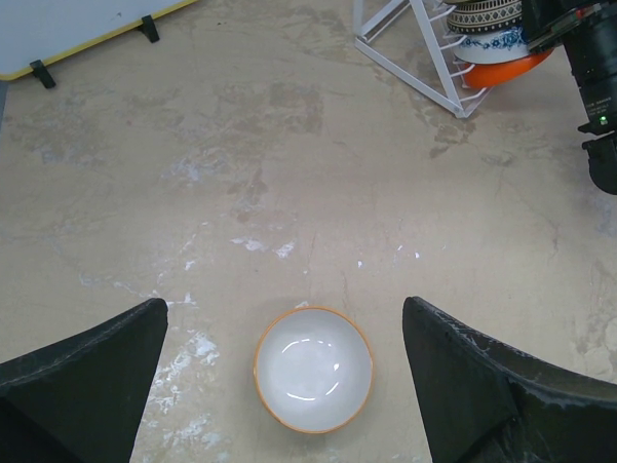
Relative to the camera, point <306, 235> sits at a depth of 0.467 meters.
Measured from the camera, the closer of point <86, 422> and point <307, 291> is point <86, 422>.
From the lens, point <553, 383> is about 0.070 meters away.
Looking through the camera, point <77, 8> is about 0.481 meters away.
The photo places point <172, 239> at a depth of 0.445 meters.
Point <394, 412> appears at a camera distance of 0.407 meters.
